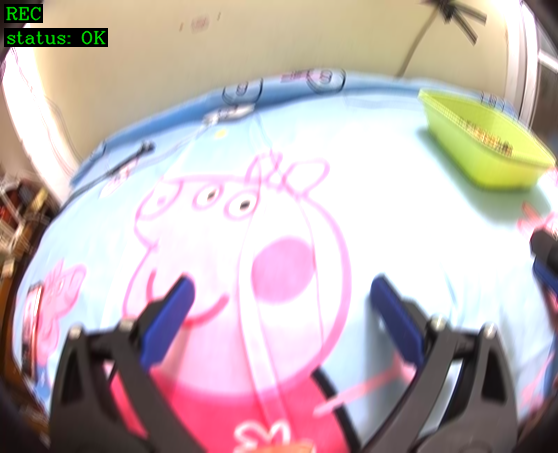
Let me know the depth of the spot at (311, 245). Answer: About 14.3 centimeters
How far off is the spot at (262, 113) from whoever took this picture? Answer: About 32.8 centimeters
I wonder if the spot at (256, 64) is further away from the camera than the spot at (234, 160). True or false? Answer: True
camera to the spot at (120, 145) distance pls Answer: About 40.2 centimeters
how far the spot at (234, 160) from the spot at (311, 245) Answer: About 14.8 centimeters
